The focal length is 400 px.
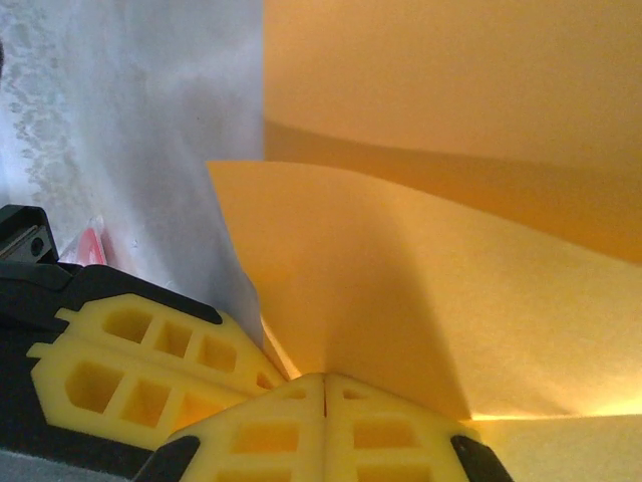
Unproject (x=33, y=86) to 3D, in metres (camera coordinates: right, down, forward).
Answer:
(-0.182, -0.100, 0.247)

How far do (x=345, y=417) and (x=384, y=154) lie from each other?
4.6cm

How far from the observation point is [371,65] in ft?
0.214

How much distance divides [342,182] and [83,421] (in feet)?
0.222

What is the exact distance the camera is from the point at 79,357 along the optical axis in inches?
3.29

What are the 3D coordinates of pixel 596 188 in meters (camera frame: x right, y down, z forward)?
(0.033, -0.007, 0.047)

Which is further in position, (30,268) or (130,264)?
(130,264)

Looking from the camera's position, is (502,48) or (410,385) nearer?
(502,48)

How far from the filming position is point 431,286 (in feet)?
0.214

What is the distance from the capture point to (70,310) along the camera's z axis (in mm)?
92

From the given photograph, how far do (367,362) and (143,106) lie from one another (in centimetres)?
11.4

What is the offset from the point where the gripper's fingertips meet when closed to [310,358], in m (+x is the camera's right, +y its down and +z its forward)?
(-0.003, -0.008, 0.002)

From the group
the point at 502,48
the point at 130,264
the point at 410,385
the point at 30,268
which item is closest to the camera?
the point at 502,48

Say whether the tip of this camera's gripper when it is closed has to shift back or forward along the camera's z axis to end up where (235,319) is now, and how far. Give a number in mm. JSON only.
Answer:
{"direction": "forward", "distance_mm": 28}

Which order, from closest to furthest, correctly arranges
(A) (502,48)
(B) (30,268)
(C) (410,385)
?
(A) (502,48) → (C) (410,385) → (B) (30,268)

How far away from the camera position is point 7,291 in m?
0.089

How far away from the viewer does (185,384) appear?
0.090 m

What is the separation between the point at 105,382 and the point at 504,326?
8.1 cm

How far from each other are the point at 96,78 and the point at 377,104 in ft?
0.479

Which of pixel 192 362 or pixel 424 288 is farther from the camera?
pixel 192 362

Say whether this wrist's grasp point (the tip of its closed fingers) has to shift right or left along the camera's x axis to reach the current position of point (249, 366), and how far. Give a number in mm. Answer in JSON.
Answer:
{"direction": "left", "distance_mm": 20}

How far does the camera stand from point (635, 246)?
0.148 ft

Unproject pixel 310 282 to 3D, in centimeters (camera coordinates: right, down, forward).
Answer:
(-0.2, 0.8, 8.7)

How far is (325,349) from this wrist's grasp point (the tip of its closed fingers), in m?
0.012

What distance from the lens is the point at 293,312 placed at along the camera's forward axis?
0.311 ft

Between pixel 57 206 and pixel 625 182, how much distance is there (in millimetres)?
326

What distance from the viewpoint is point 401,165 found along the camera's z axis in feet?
0.210
